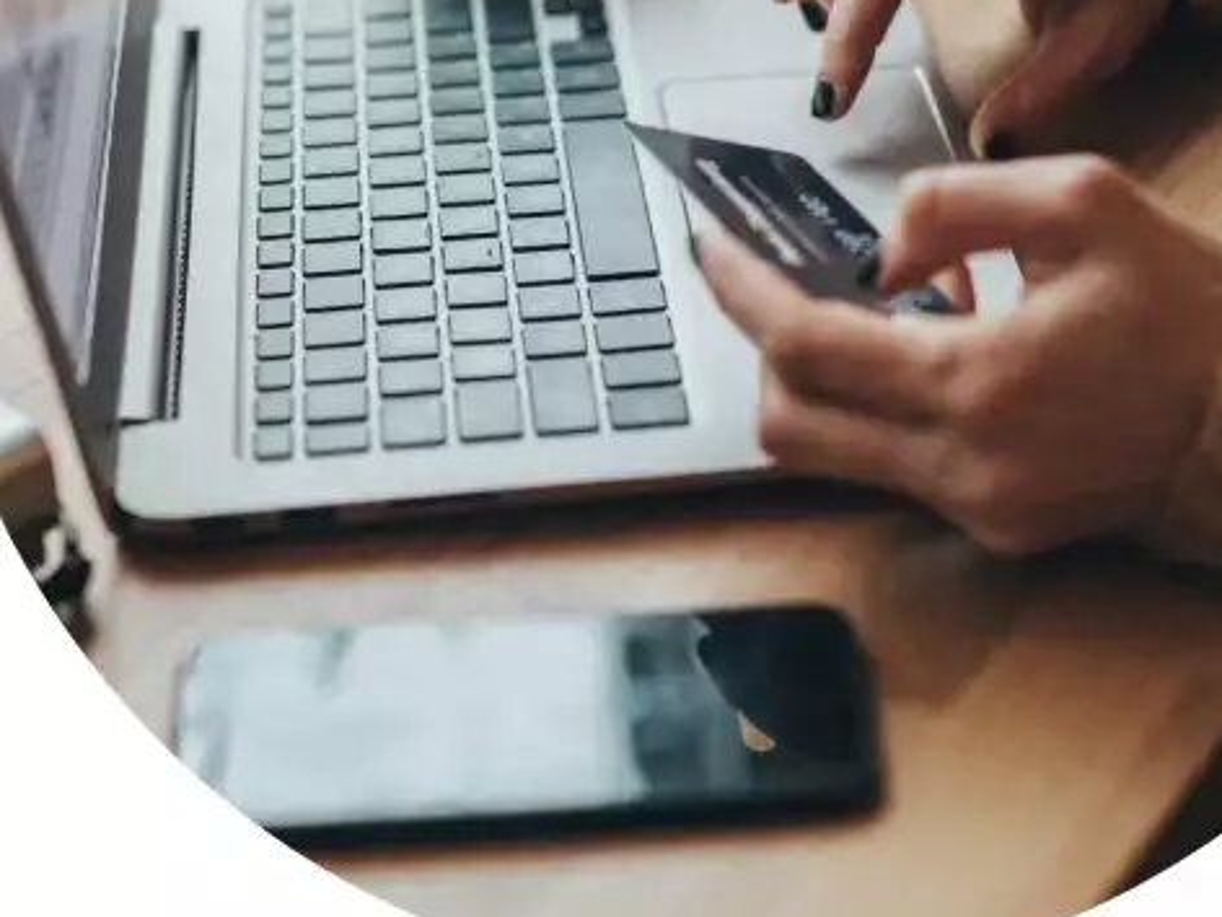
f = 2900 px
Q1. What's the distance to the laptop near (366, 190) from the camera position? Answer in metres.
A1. 0.739 m.

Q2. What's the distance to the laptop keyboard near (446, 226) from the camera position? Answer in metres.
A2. 0.728 m.

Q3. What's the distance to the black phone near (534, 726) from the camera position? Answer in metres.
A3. 0.634 m.

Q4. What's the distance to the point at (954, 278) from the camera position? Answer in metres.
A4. 0.672 m.

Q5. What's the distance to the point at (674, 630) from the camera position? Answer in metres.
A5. 0.650 m.

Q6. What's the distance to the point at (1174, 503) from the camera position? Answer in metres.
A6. 0.662 m.

